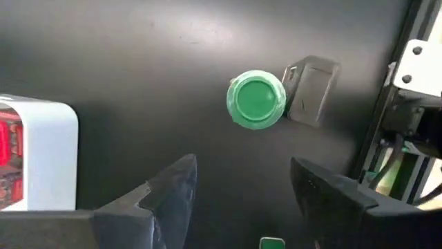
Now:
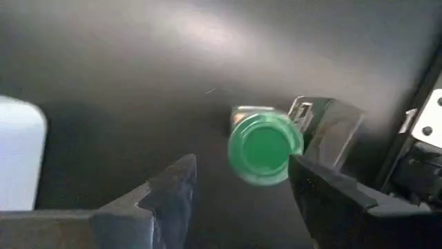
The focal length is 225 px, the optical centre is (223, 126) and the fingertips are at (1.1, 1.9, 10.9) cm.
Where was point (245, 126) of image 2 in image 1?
[236, 84]
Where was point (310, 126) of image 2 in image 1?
[294, 84]
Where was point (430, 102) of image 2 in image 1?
[406, 52]
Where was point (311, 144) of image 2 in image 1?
[295, 100]
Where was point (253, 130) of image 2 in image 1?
[243, 85]
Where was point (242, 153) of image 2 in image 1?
[238, 106]
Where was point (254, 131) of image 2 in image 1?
[244, 85]
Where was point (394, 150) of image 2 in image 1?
[380, 102]
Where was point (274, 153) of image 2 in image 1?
[264, 101]
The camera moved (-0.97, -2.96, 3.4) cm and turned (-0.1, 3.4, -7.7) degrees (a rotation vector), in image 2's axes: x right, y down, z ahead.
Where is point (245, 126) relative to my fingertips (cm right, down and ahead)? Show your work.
In image 1: (236, 84)
Lens distortion: small
Corrected for the turn = (236, 84) rotated by (0.1, -3.4, 7.7) degrees = (228, 85)
Disparity in y = 85 − 126 = -41 px
Pixels from centre = 85 − 126 = -41 px
Depth = (focal length × move down − pixels from centre × move ahead) ÷ disparity = (225 × (-2.96) − (-41) × 3.4) ÷ (-41) = (-666 − (-139.4)) ÷ (-41) = -526.6 ÷ (-41) = 12.8 cm
Right of the camera = (x − centre x) × depth ÷ focal length = (245 − 223) × 12.8 ÷ 225 = 1.3 cm
Down from the camera = (y − centre y) × depth ÷ focal length = (126 − 126) × 12.8 ÷ 225 = 0.0 cm
Offset = (right, down, depth) − fingertips = (1.3, 0.0, 12.8) − (1.1, 1.9, 10.9) = (0.2, -1.9, 1.9) cm
If I closed now, would that point be between the fingertips? no
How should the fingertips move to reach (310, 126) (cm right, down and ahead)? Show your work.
In image 1: (294, 84)
Lens distortion: small
Corrected for the turn = (294, 84) rotated by (0.1, -3.4, 7.7) degrees = (285, 93)
Disparity in y = 93 − 126 = -33 px
Pixels from centre = 93 − 126 = -33 px
Depth = (focal length × move down − pixels from centre × move ahead) ÷ disparity = (225 × (-2.96) − (-33) × 3.4) ÷ (-33) = (-666 − (-112.2)) ÷ (-33) = -553.8 ÷ (-33) = 16.8 cm
Right of the camera = (x − centre x) × depth ÷ focal length = (310 − 223) × 16.8 ÷ 225 = 6.5 cm
Down from the camera = (y − centre y) × depth ÷ focal length = (126 − 126) × 16.8 ÷ 225 = 0.0 cm
Offset = (right, down, depth) − fingertips = (6.5, 0.0, 16.8) − (1.1, 1.9, 10.9) = (5.4, -1.9, 5.9) cm
If I closed now, would that point be between the fingertips? no
